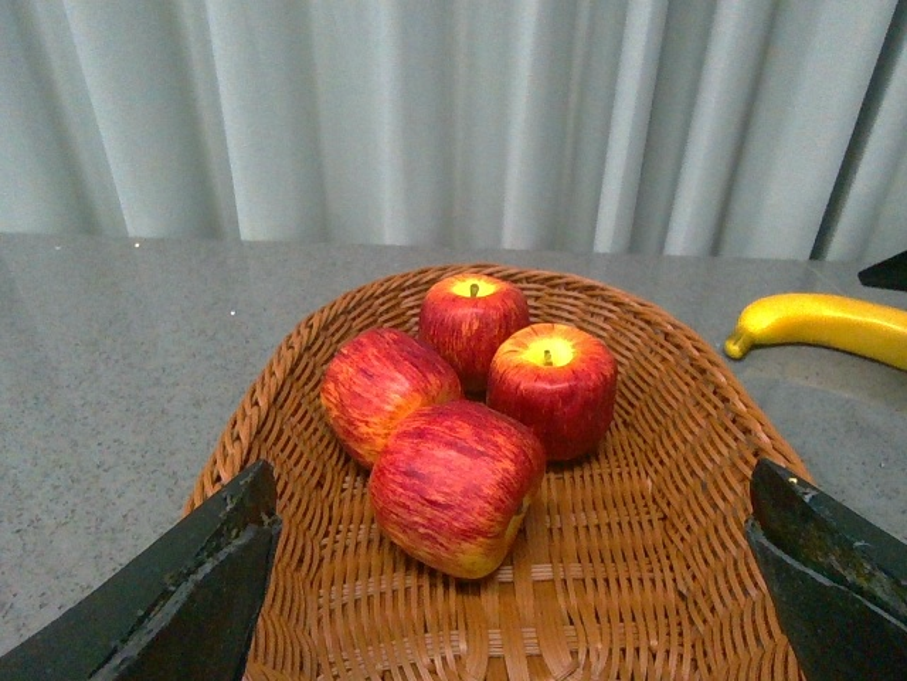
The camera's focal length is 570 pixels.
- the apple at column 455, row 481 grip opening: 61 mm
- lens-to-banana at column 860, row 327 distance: 425 mm
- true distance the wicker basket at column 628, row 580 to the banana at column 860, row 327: 317 mm
